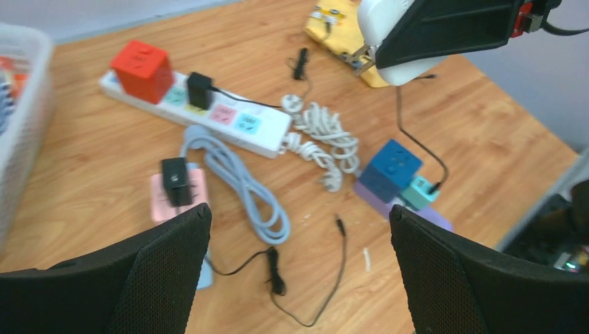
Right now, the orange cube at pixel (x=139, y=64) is fifteen inches from the gripper tips.
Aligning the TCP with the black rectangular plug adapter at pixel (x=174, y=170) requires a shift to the left.
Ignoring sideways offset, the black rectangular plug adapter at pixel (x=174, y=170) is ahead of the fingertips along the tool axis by four inches.
